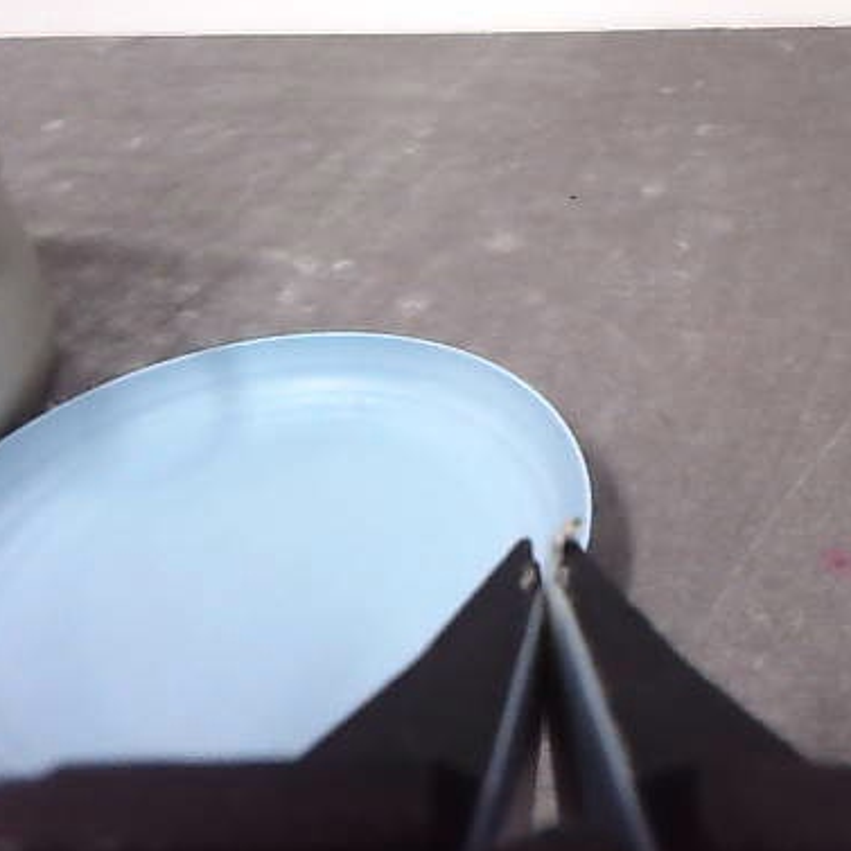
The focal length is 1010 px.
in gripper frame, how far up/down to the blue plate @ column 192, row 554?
93 mm down
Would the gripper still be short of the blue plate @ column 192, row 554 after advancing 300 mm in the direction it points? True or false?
False
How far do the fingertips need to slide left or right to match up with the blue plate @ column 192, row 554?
107 mm left
